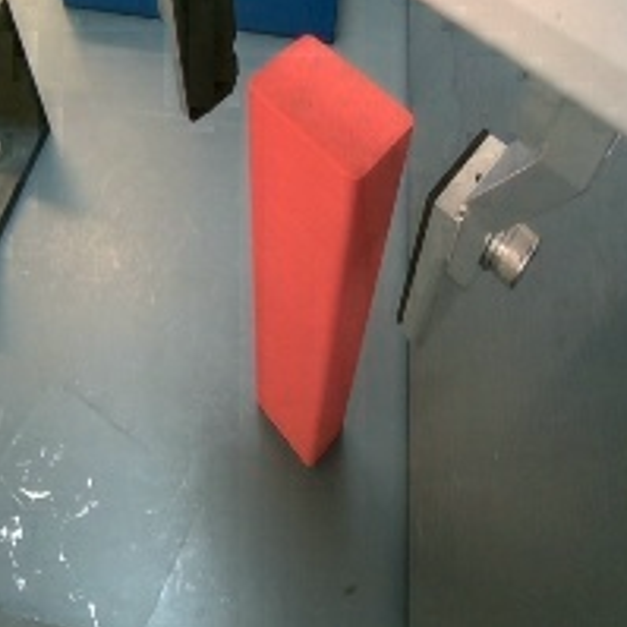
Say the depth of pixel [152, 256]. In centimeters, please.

Pixel [152, 256] appears at a camera distance of 28.9 centimeters.

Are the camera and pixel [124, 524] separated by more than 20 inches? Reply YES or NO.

NO.

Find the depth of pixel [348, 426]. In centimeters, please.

The camera is separated from pixel [348, 426] by 25.5 centimeters.

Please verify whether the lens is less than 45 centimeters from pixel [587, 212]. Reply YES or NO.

YES.

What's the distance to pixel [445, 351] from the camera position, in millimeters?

The distance between the lens and pixel [445, 351] is 248 millimeters.

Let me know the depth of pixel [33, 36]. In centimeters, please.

The depth of pixel [33, 36] is 36.9 centimeters.

